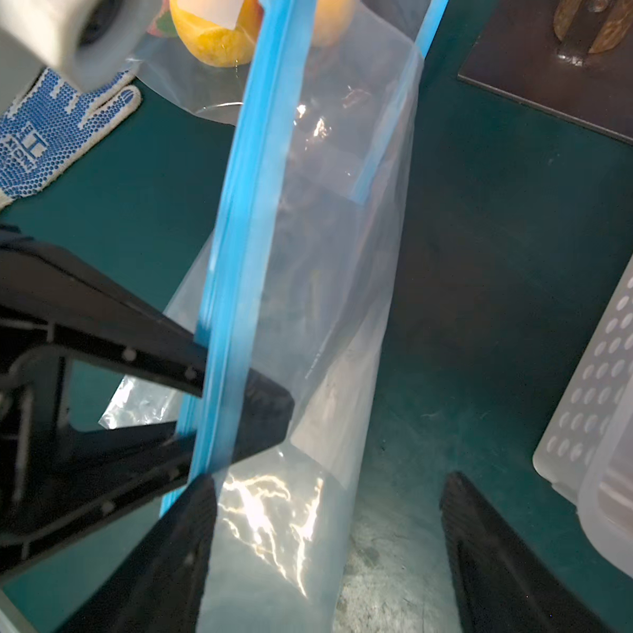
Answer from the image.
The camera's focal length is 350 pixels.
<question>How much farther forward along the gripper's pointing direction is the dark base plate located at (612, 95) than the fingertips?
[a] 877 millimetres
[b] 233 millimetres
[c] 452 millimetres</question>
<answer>b</answer>
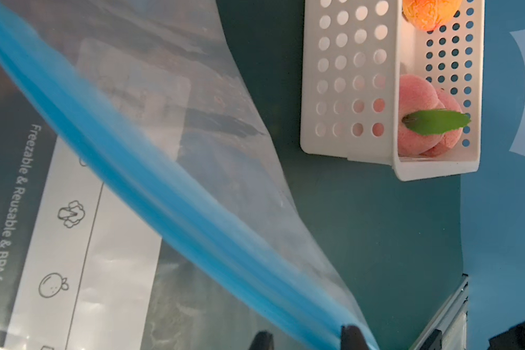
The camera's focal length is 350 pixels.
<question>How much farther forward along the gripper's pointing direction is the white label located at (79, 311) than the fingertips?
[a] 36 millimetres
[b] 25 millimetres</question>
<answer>a</answer>
